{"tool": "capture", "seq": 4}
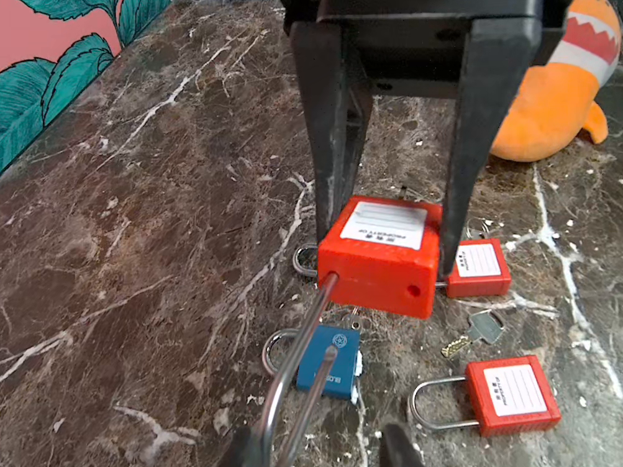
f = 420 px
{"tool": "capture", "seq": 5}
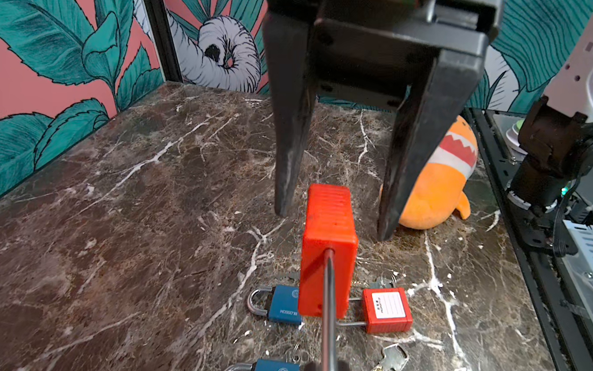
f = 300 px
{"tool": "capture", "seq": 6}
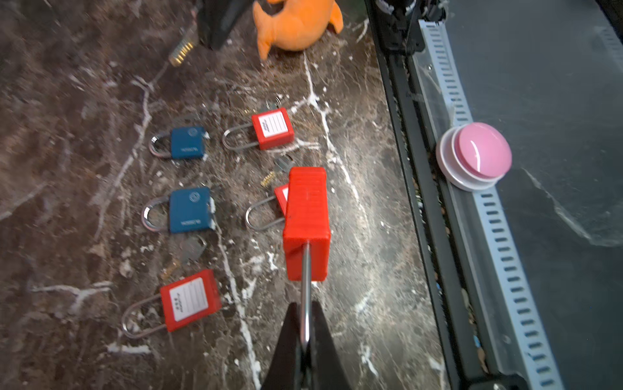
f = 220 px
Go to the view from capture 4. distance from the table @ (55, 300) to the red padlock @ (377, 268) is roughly 13.9 in
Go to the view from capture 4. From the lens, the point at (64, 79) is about 24.0 in away.
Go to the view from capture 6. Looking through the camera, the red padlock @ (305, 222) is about 3.7 in away.
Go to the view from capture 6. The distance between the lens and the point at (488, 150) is 10.7 in.
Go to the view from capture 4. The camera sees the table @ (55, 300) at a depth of 15.0 in.
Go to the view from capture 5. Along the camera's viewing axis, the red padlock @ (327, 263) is 4.0 in out.
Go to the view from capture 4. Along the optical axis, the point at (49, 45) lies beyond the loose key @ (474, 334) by 10.7 in.
